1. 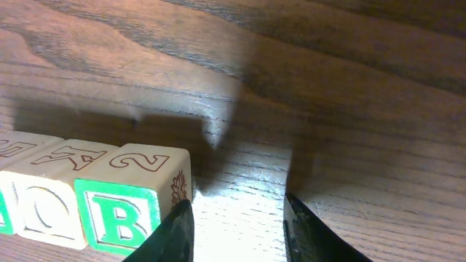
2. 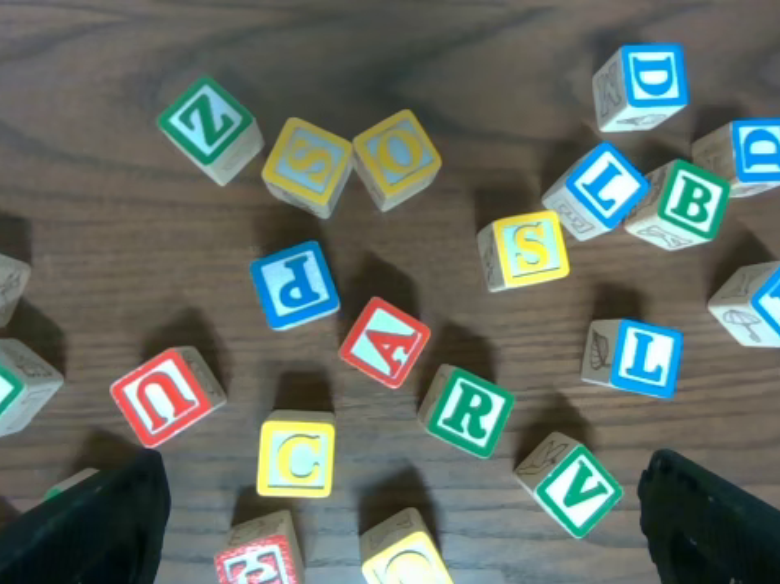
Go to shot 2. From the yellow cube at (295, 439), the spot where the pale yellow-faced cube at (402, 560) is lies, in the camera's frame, 43 millimeters right, 50 millimeters down and 1 millimeter forward.
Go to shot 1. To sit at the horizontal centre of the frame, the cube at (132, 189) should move right.
